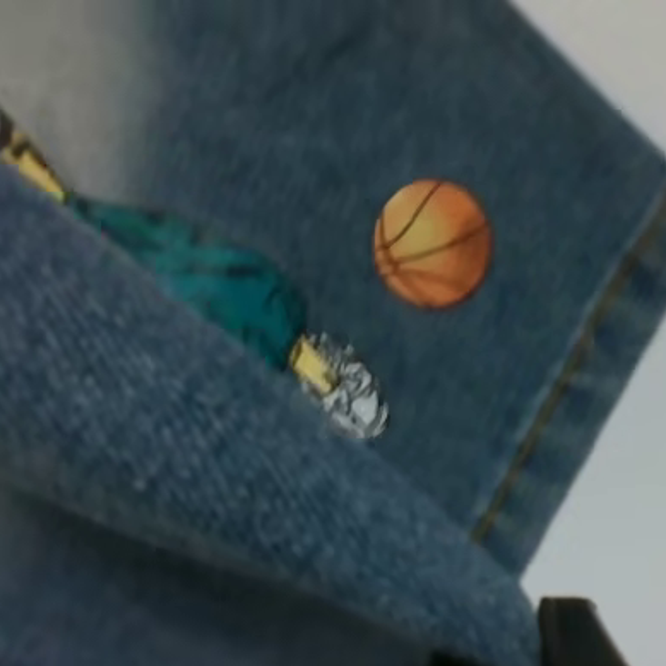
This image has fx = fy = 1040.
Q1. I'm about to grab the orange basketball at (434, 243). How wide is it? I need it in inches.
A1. 1.1 inches

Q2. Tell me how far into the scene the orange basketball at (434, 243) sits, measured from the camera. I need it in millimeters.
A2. 242 millimeters

